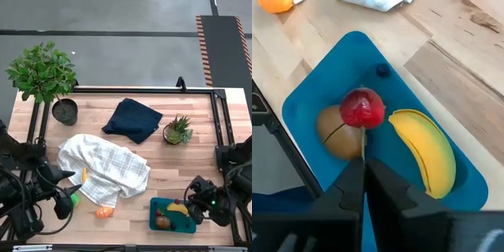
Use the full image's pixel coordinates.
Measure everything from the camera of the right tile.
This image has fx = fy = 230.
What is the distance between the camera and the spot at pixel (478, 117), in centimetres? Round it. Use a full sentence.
In camera coordinates, the spot at pixel (478, 117) has a depth of 24 centimetres.
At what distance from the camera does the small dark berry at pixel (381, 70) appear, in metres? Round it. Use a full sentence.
Seen from the camera, the small dark berry at pixel (381, 70) lies at a depth of 0.27 metres.
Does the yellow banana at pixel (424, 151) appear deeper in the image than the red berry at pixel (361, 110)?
Yes
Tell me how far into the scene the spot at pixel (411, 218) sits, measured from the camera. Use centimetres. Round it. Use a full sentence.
The spot at pixel (411, 218) appears at a camera distance of 5 centimetres.
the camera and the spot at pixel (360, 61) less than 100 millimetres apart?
No
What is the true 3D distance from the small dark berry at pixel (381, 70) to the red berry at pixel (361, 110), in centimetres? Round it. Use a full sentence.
The vector from the small dark berry at pixel (381, 70) to the red berry at pixel (361, 110) has a length of 16 centimetres.
